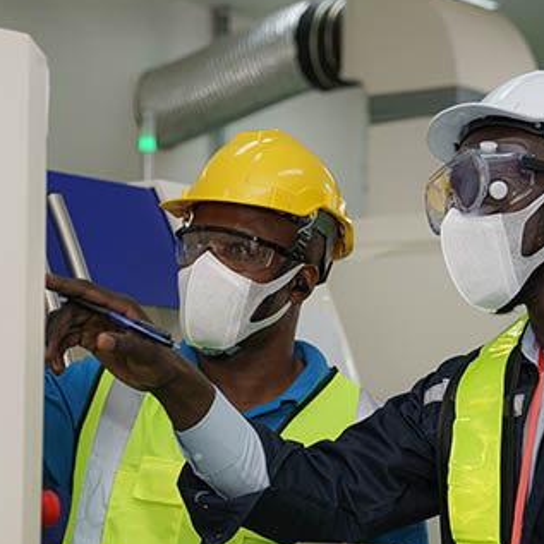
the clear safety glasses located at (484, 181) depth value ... 228 cm
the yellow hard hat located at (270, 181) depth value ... 257 cm
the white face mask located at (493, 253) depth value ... 229 cm
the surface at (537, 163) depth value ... 226 cm
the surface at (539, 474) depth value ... 222 cm
